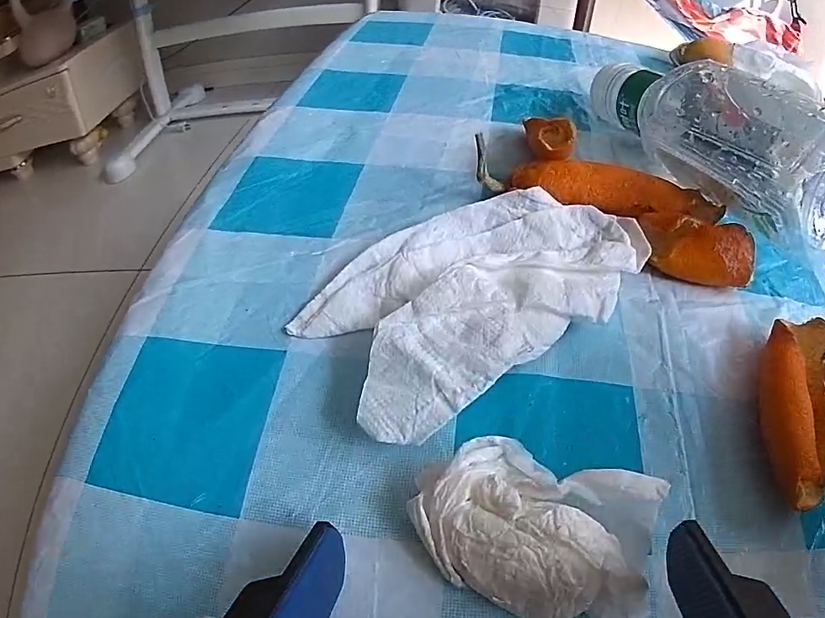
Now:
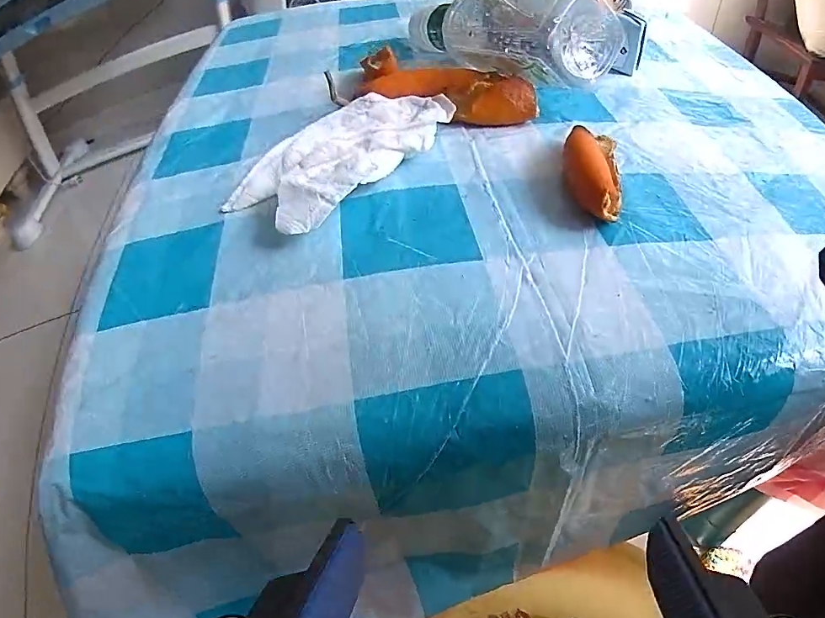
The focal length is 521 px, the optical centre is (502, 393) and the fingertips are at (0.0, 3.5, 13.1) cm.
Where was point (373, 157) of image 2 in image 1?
[526, 325]
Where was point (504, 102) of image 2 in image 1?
[714, 257]
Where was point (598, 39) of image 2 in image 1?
out of view
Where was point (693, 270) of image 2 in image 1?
out of view
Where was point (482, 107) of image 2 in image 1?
[683, 254]
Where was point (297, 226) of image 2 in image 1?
[391, 431]
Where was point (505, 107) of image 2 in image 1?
[713, 263]
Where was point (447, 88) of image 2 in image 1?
[642, 211]
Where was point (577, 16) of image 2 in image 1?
out of view
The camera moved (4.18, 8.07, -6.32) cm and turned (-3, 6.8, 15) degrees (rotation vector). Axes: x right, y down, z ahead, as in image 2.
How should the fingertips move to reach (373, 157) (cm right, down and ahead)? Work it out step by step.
Same point in image 1: (526, 325)
Lens distortion: too large to triangulate
Depth ≈ 21.6 cm
Right of the camera ≈ -5.9 cm
Down from the camera ≈ -10.8 cm
From the fingertips = (right, down, depth) − fingertips = (-5.9, -10.8, 21.6) − (0.0, 3.5, 13.1) = (-5.9, -14.3, 8.5) cm
Between the fingers? no
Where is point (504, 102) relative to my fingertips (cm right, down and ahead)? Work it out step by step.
Same point in image 1: (714, 257)
Lens distortion: too large to triangulate
Depth ≈ 25.4 cm
Right of the camera ≈ 0.1 cm
Down from the camera ≈ -16.0 cm
From the fingertips = (right, down, depth) − fingertips = (0.1, -16.0, 25.4) − (0.0, 3.5, 13.1) = (0.1, -19.5, 12.3) cm
Between the fingers? no
